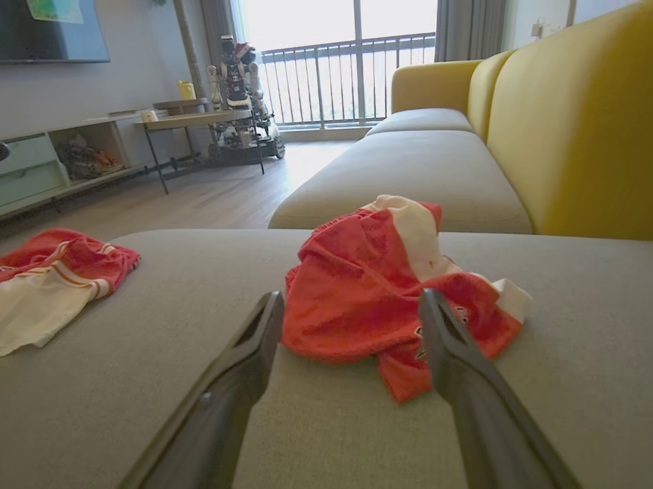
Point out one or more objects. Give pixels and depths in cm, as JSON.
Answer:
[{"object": "yellow backrest", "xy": [624, 122], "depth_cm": 49.0}]

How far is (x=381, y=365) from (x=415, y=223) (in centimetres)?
12.6

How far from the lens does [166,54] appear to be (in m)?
3.38

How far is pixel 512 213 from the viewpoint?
2.183ft

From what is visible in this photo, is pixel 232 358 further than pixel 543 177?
No

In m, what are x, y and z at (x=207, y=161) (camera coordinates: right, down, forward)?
(-1.080, -0.745, 3.184)

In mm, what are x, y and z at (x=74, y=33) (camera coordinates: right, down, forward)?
(-1784, -1496, 2510)

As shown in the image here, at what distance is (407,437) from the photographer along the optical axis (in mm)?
204

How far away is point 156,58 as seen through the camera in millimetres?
3258

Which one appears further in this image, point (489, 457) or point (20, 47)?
point (20, 47)

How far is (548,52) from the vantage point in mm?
758

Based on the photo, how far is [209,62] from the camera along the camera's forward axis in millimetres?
3810

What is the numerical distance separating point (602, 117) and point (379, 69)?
377.8 cm

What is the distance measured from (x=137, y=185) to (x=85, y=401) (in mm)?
2934

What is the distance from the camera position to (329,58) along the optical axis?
157.01 inches

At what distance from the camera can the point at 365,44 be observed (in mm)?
3809

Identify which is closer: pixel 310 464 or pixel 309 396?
pixel 310 464

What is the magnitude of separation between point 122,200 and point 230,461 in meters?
2.74
